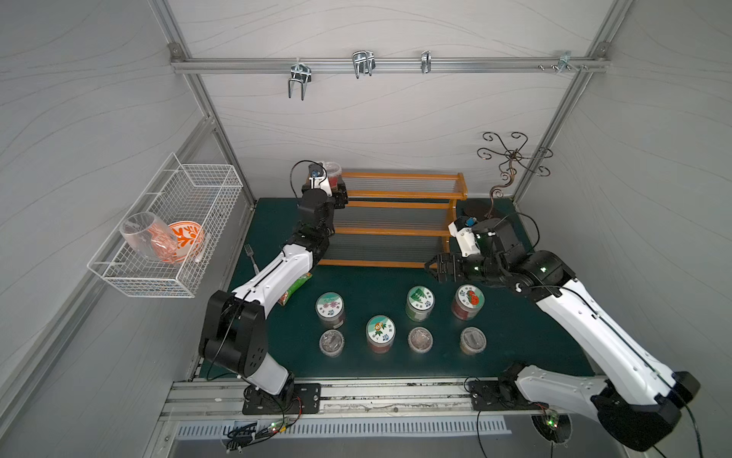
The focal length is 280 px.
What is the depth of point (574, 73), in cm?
88.7
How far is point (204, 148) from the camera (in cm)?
87.1
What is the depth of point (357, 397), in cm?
76.1
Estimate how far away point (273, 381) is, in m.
0.607
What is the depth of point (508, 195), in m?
1.250
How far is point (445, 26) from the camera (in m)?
0.792
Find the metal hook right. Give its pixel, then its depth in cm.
(565, 62), 78.9 cm
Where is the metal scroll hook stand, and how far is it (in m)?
(514, 158), 0.930 m
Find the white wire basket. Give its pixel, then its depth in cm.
(161, 247), 56.7 cm
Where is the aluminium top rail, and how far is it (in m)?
(179, 65), 0.790 m
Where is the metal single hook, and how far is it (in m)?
(426, 64), 0.808 m
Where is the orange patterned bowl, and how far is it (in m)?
(190, 236), 0.691 m
